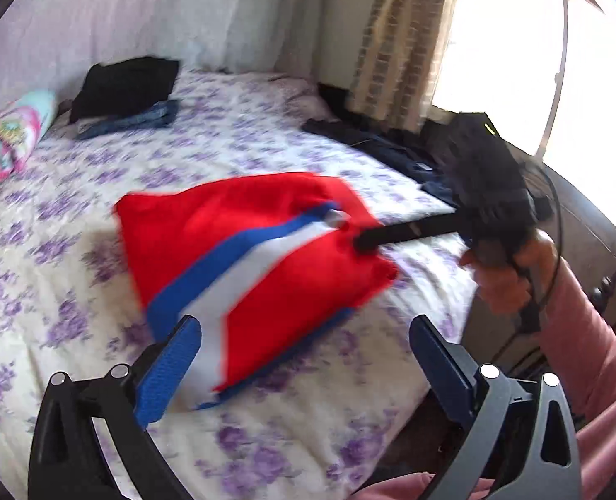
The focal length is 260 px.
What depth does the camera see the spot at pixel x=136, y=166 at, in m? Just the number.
0.295
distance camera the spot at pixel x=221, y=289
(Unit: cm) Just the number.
14.5
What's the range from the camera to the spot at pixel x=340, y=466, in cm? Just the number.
9.7
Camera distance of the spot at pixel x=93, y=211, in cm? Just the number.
20.6
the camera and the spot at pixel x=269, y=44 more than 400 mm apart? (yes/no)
Yes.
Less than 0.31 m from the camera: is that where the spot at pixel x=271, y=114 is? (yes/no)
No.
